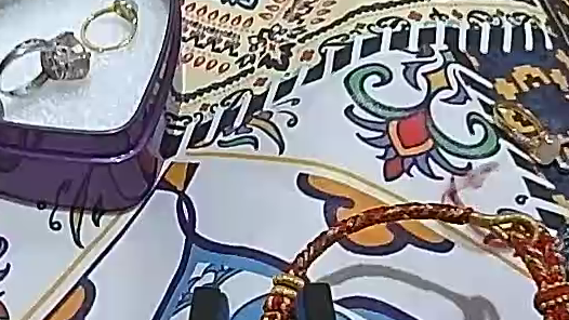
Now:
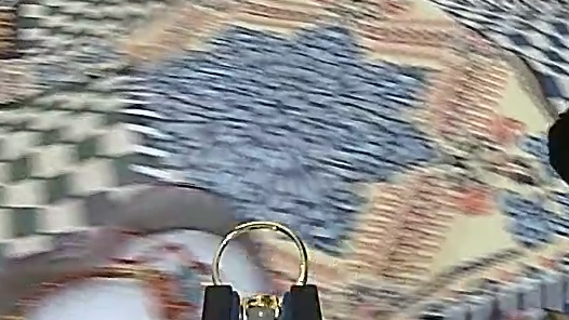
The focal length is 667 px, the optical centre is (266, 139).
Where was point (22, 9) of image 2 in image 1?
out of view
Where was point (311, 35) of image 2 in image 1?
out of view
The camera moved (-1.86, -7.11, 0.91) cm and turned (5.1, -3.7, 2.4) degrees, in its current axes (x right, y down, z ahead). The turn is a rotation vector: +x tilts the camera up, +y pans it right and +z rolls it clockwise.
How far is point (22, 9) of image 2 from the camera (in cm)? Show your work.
Same point in image 1: out of view, so can't triangulate
Estimated depth ≈ 41.5 cm
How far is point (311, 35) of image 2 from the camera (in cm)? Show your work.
Same point in image 1: out of view, so can't triangulate
Estimated depth ≈ 33.4 cm
